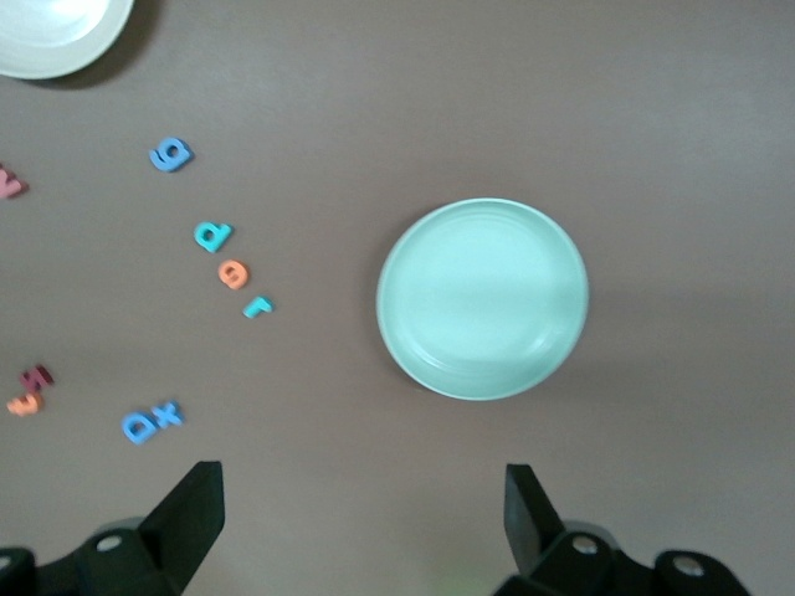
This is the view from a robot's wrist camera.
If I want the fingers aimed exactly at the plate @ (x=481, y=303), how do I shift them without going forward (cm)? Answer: right 9.4 / up 1.9
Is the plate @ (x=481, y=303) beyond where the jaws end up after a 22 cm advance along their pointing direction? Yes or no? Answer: Yes.
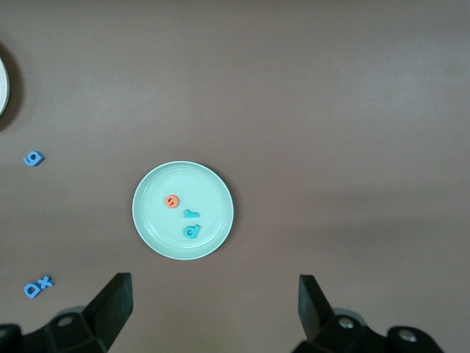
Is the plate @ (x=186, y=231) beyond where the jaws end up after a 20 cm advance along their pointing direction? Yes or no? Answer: Yes.
